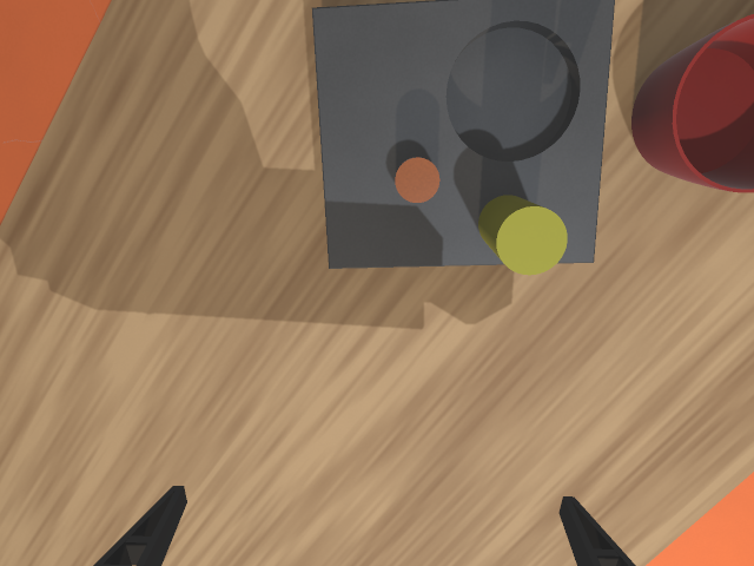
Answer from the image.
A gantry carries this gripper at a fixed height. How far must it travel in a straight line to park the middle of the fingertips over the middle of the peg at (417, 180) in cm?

8.0 cm.

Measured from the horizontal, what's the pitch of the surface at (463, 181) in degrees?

0 deg.

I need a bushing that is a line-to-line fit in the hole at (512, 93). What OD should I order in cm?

4.1 cm.

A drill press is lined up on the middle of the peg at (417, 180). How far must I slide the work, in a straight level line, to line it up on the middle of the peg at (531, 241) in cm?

3.3 cm.

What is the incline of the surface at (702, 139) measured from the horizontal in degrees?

0 deg.

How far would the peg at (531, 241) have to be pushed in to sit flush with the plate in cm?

3.4 cm.

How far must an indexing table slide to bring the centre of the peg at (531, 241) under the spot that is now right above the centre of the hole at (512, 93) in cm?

4.0 cm.

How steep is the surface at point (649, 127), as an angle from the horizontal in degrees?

85 deg.

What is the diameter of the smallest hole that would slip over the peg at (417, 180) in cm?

1.4 cm.

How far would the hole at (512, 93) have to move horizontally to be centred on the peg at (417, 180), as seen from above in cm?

3.9 cm.

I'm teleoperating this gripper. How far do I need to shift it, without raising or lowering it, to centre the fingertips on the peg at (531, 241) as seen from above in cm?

7.7 cm.

